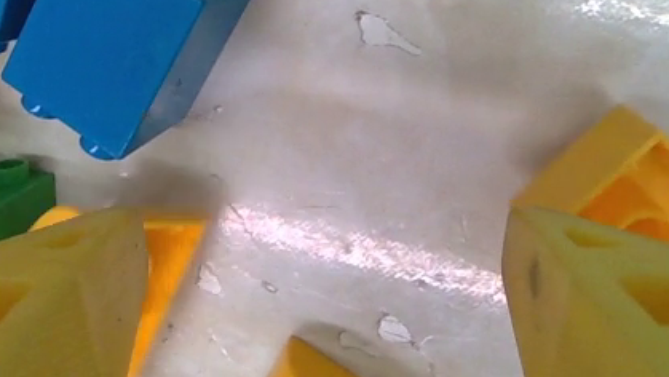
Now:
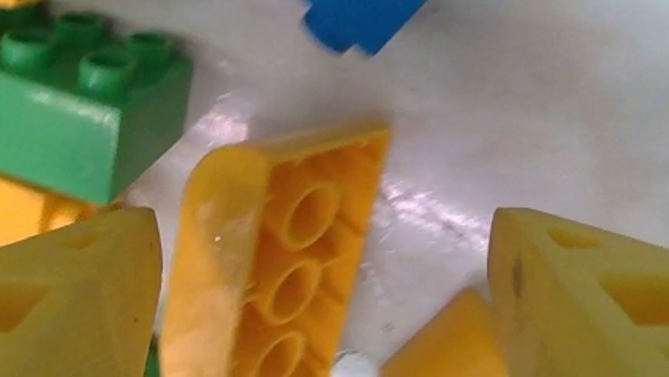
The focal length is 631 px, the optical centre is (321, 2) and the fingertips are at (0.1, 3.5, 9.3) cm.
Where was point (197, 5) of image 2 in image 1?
[43, 132]
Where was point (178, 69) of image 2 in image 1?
[39, 181]
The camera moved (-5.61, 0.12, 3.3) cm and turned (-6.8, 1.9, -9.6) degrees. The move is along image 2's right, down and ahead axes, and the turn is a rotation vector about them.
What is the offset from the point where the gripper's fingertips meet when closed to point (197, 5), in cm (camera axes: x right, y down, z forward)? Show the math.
Match in image 1: (43, 132)
Lens distortion: small
Without the rotation = (43, 132) rotated by (6.8, -1.9, 9.6) degrees = (10, 7)
Disparity in x = 10 - 197 = -187 px
Pixels from centre = 10 - 321 = -311 px
Depth = (focal length × move right - pixels from centre × move ahead) / disparity = (631 × (-5.61) - (-311) × 3.3) / (-187) = (-3539.91 - (-1026.3)) / (-187) = -2513.61 / (-187) = 13.4 cm
Right of the camera = (x - centre x) × depth / focal length = (197 - 321) × 13.4 / 631 = -2.6 cm
Down from the camera = (y - centre y) × depth / focal length = (5 - 2) × 13.4 / 631 = 0.1 cm
From the fingertips = (right, down, depth) - fingertips = (-2.6, 0.1, 13.4) - (0.1, 3.5, 9.3) = (-2.7, -3.4, 4.1) cm
Between the fingers? no
